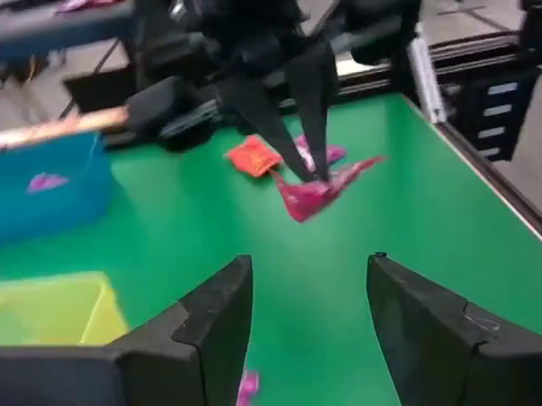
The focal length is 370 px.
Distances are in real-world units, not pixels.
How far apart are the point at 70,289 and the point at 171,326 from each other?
0.287m

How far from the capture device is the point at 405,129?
0.506m

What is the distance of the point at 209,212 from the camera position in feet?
1.438

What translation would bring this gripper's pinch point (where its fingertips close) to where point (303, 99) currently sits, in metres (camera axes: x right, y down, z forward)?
(0.006, -0.078, 0.095)

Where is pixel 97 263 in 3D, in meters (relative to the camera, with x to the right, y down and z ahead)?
(-0.191, 0.067, 0.405)

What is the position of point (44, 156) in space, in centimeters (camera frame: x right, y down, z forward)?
(-32.0, -6.6, 51.9)

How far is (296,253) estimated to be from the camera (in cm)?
36.7

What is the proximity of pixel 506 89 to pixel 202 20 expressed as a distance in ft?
1.953

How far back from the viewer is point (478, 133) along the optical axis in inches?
25.82

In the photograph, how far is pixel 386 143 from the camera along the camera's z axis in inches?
19.10

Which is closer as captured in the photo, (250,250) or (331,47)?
(331,47)

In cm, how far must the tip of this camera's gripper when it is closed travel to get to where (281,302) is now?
22.7

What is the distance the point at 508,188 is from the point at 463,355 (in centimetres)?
39.6

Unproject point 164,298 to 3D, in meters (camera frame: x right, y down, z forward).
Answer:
(-0.102, 0.092, 0.352)

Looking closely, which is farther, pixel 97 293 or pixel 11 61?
pixel 11 61

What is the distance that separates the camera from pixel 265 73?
216 mm

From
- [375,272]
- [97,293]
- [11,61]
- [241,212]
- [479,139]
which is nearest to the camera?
[375,272]

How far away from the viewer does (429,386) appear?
0.071 metres

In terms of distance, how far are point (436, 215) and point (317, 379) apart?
0.680ft

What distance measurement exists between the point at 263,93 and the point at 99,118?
598 millimetres

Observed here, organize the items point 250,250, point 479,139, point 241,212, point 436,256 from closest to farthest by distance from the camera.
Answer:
1. point 436,256
2. point 250,250
3. point 241,212
4. point 479,139

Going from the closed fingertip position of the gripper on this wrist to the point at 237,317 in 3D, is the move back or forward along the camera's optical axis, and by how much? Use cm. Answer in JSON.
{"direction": "back", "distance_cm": 2.6}

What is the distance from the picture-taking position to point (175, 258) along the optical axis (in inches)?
15.35

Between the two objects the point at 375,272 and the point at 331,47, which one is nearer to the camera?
the point at 375,272

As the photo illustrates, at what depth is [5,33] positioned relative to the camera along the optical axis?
2.589 feet

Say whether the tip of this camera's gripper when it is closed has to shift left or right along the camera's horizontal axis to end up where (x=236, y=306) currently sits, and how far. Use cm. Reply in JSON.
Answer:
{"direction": "left", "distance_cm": 2.0}

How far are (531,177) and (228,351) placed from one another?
187.6cm
